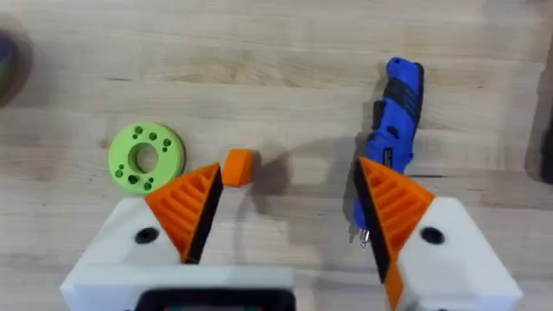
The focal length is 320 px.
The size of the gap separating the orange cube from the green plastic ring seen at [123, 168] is 0.065m.
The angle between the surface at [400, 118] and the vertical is 84 deg.
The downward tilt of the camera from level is 87 deg.
